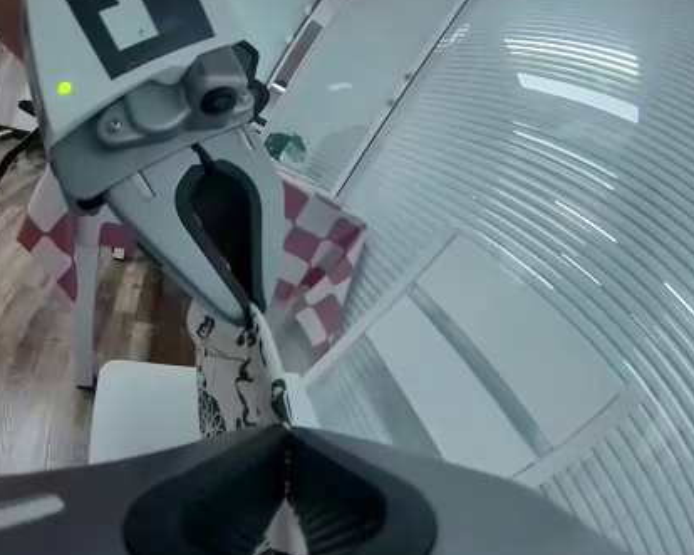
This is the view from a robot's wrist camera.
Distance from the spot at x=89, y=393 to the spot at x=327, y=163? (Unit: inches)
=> 42.0in
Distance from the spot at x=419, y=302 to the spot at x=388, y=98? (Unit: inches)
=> 25.0in
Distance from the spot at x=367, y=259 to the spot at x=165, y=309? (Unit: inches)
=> 35.4in
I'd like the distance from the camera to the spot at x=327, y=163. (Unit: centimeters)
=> 83.9cm
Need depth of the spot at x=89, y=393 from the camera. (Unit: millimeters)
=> 444mm
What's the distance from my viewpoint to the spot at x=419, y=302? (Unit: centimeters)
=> 42.6cm
